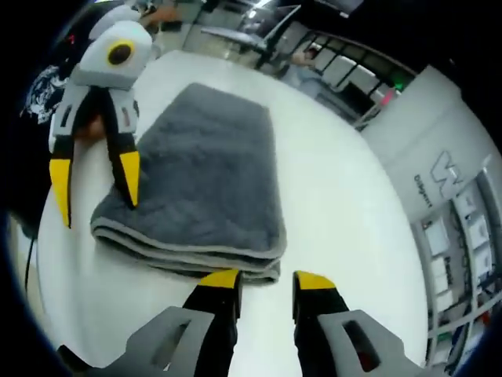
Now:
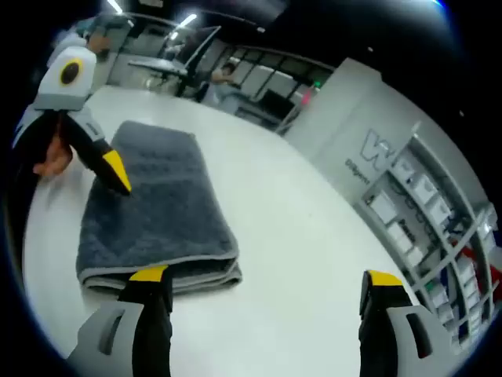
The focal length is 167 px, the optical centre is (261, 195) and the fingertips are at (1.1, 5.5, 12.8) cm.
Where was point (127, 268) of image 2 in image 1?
[146, 236]
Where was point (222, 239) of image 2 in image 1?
[270, 230]
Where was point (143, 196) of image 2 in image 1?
[194, 161]
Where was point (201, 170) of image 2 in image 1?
[267, 146]
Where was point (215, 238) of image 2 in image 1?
[262, 227]
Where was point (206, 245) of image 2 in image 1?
[250, 234]
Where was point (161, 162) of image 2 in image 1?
[224, 128]
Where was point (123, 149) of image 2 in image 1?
[185, 108]
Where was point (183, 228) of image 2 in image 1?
[229, 206]
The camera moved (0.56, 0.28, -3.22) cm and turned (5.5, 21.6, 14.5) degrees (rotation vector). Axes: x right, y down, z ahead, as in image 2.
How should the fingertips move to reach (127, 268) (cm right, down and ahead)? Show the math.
In image 1: (146, 236)
Lens distortion: too large to triangulate
Depth by eye ~ 8.9 cm
Right of the camera ~ -10.5 cm
Down from the camera ~ 5.7 cm
Offset = (right, down, depth) - fingertips = (-10.5, 5.7, 8.9) - (1.1, 5.5, 12.8) = (-11.6, 0.2, -3.9) cm
Would closing now pinch that exact spot? no
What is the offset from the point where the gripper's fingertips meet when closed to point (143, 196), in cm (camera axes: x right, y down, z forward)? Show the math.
In image 1: (194, 161)
Lens distortion: too large to triangulate
Depth by eye ~ 15.8 cm
Right of the camera ~ -13.7 cm
Down from the camera ~ 0.1 cm
Offset = (right, down, depth) - fingertips = (-13.7, 0.1, 15.8) - (1.1, 5.5, 12.8) = (-14.8, -5.4, 3.0) cm
Would closing now pinch that exact spot? no
